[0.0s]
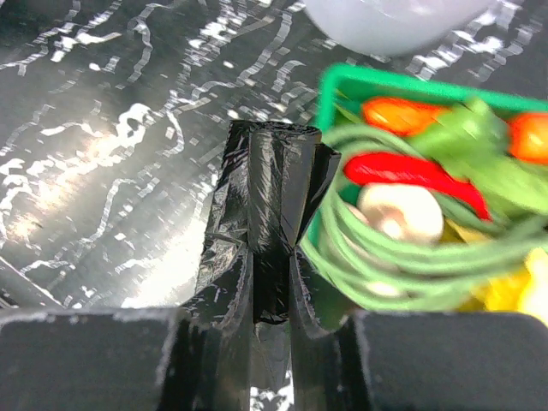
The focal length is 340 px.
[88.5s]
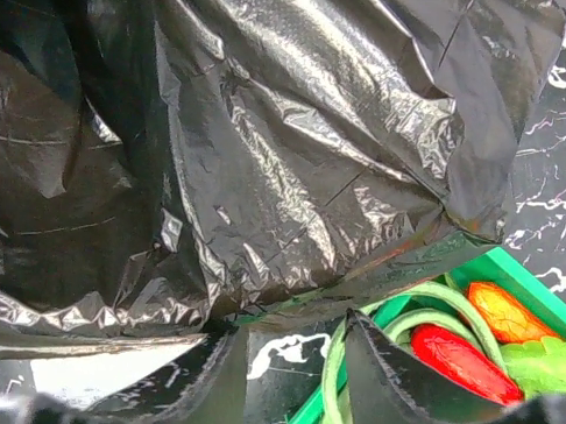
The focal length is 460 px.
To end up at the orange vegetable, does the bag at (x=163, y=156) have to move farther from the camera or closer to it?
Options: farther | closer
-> farther
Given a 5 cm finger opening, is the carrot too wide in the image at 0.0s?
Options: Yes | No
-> No
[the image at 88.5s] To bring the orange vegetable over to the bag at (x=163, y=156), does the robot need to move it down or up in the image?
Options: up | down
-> up
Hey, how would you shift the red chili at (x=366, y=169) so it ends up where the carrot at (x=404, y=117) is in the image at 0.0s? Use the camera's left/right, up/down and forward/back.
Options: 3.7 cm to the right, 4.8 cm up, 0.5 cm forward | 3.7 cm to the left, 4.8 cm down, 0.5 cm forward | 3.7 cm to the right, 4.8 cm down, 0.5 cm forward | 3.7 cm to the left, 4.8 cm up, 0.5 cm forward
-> 3.7 cm to the right, 4.8 cm up, 0.5 cm forward
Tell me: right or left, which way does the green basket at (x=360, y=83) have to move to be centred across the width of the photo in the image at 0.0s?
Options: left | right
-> left
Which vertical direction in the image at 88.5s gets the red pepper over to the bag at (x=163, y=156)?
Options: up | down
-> up
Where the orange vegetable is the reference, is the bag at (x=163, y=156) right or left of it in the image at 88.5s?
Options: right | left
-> left
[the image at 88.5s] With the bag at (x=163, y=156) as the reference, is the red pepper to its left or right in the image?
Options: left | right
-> right
